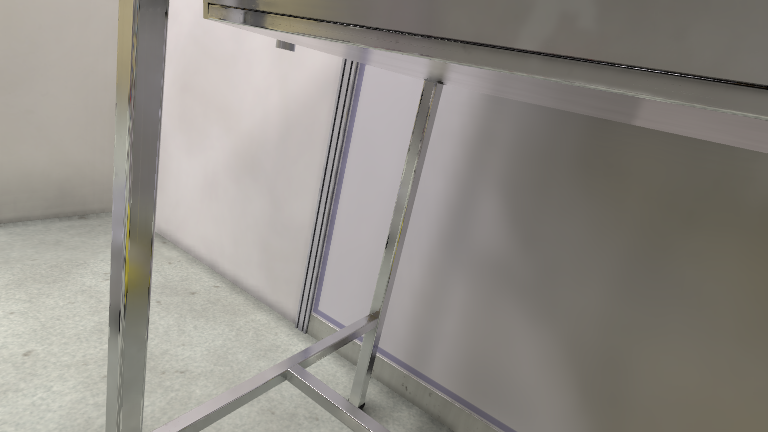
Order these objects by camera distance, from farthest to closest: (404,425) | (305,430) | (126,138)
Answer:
(404,425)
(305,430)
(126,138)

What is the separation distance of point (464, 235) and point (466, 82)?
43.3 centimetres

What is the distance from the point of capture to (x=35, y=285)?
1.011m

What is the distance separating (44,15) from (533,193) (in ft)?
4.502

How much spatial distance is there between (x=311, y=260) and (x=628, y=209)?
2.198 feet

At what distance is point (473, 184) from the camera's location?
770 mm

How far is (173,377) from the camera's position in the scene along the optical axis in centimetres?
83.2

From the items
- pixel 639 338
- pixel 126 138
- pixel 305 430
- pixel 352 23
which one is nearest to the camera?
pixel 352 23

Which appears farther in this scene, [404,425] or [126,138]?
[404,425]

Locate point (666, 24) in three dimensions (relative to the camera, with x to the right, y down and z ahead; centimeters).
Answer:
(11.4, -7.7, 17.1)

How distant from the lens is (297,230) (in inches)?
41.00

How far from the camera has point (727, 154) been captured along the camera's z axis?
0.565 meters

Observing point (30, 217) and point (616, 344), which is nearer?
point (616, 344)

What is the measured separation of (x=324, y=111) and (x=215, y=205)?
19.17 inches

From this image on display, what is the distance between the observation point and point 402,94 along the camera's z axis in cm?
82.9

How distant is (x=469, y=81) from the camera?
36.9 centimetres

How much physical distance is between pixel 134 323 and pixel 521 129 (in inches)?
24.08

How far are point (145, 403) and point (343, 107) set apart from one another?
679 mm

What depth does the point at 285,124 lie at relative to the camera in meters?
1.019

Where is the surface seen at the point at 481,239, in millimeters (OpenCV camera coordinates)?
(178, 43, 775)

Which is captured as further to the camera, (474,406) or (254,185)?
(254,185)

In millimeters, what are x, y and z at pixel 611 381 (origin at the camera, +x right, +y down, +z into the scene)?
(366, 266, 682)

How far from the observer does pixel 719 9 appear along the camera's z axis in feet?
0.528
